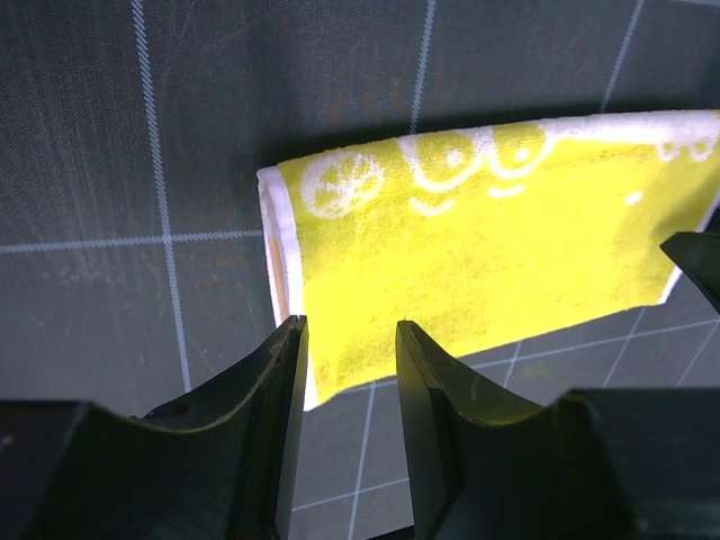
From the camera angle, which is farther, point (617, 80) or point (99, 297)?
point (617, 80)

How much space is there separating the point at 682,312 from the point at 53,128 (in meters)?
0.418

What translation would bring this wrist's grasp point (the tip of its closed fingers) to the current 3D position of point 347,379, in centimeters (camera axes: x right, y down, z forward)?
(-0.4, 3.6, 7.5)

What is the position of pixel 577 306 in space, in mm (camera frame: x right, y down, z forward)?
(130, 20, 264)

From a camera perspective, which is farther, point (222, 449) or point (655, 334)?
point (655, 334)

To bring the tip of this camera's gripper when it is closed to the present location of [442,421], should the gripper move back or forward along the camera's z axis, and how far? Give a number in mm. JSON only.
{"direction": "back", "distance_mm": 79}

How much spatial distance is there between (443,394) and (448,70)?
15.0 centimetres

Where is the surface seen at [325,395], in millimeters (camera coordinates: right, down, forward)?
(-17, 61, 218)

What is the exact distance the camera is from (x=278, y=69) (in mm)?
163

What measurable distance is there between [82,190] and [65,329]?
6.4cm

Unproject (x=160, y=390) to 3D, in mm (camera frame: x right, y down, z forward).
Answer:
(-100, 59, 219)

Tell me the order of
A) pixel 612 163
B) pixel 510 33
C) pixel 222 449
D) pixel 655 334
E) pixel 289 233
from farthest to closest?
pixel 655 334 → pixel 612 163 → pixel 510 33 → pixel 289 233 → pixel 222 449

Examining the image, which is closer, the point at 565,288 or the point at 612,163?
the point at 612,163

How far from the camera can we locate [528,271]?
0.236m

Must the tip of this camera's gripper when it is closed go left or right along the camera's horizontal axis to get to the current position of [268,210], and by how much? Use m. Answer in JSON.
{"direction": "left", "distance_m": 0.033}

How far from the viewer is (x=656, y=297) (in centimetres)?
28.2

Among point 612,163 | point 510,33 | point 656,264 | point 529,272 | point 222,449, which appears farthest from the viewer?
point 656,264

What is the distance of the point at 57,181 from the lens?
6.19 inches

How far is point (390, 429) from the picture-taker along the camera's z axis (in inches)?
11.71

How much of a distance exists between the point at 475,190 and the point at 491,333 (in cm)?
9.1

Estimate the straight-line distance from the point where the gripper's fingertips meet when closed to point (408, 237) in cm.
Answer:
6.3

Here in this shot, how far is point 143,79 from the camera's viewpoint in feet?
0.493

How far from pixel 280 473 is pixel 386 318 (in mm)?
132

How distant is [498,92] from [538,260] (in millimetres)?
89

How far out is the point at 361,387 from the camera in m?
0.267

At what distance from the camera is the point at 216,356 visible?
0.720 ft

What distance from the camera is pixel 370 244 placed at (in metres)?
0.190
